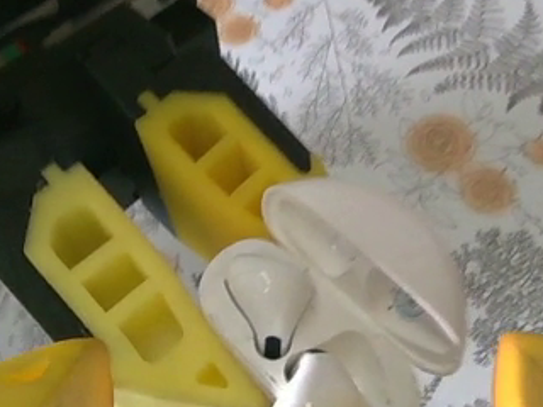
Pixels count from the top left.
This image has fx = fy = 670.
The white earbud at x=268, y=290 is the destination. Which way should the lid be pushed: left or right? left
To reach the white earbud, does the charging case at x=386, y=307 need to go left or right, judging by the image? left
Considering only the image's vertical axis, to reach the charging case at x=386, y=307, which way does the lid need to move? down
Is the 4.2 cm opening of the gripper wide enough for the lid? Return a boolean. true
